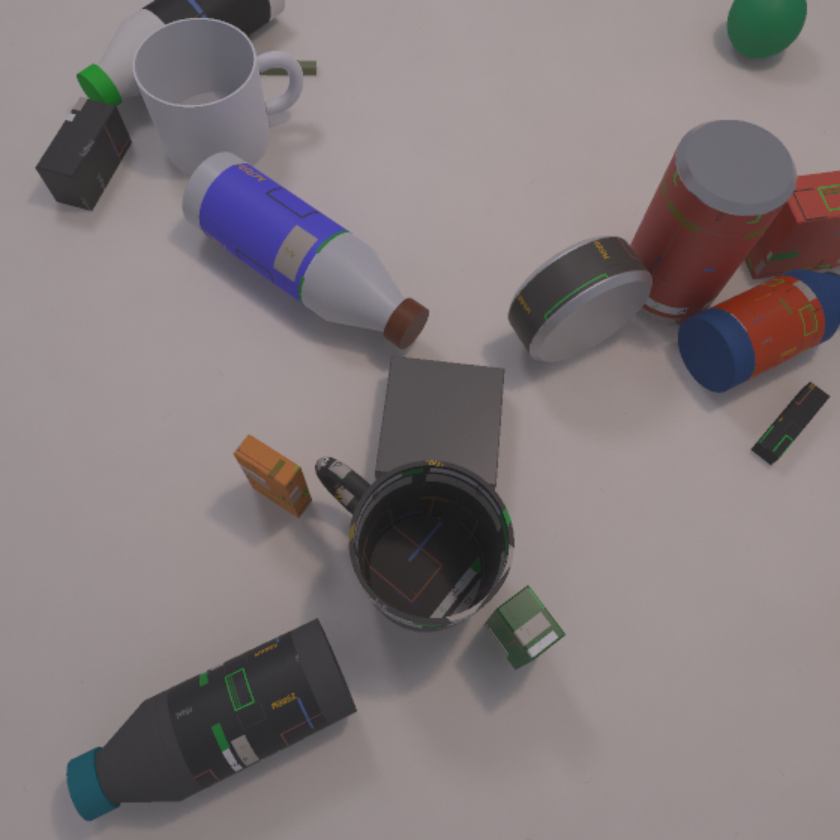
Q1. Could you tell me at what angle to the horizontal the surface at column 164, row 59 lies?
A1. Approximately 89 deg.

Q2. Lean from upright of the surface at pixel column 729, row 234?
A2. Approximately 0 deg.

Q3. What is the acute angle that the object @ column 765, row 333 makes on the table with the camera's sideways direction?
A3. Approximately 27 deg.

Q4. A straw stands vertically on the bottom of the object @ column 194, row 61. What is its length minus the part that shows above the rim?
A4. Approximately 6 cm.

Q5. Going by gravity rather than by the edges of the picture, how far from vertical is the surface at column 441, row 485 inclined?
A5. Approximately 4 deg.

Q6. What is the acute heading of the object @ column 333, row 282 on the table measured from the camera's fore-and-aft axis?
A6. Approximately 57 deg.

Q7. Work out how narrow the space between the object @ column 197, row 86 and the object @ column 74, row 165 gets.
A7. Approximately 2 cm.

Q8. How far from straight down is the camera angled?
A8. Approximately 23 deg.

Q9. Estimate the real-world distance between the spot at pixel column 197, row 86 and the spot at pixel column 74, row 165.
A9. Approximately 12 cm.

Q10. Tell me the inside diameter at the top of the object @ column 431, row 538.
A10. Approximately 8 cm.

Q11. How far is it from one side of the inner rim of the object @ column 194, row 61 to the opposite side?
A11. Approximately 8 cm.

